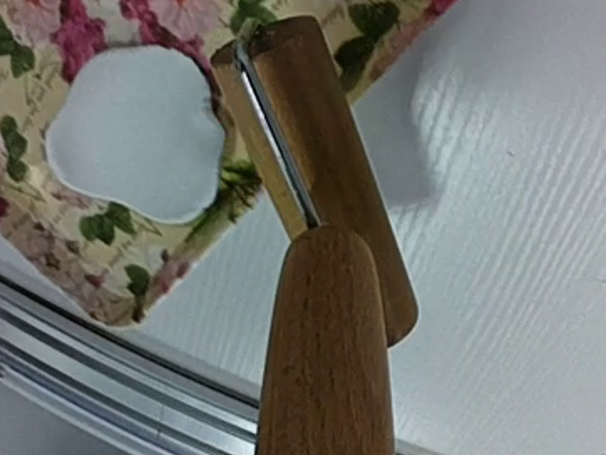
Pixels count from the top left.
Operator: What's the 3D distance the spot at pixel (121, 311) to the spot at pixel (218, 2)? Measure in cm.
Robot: 17.0 cm
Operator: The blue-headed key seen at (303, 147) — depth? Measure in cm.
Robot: I can't tell, because I don't see any blue-headed key.
